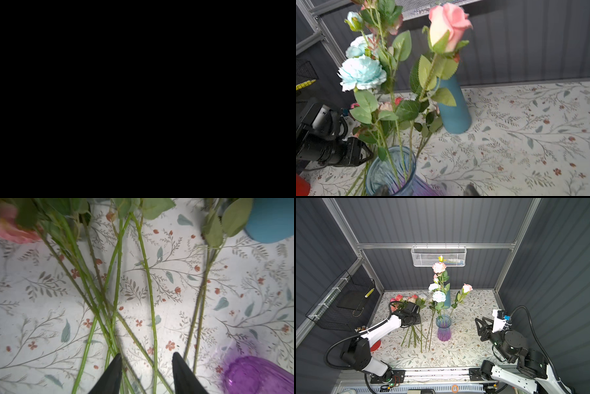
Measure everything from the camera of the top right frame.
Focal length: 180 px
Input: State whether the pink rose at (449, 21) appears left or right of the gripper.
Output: Should be right.
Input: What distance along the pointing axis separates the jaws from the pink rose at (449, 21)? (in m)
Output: Close to 0.166 metres.
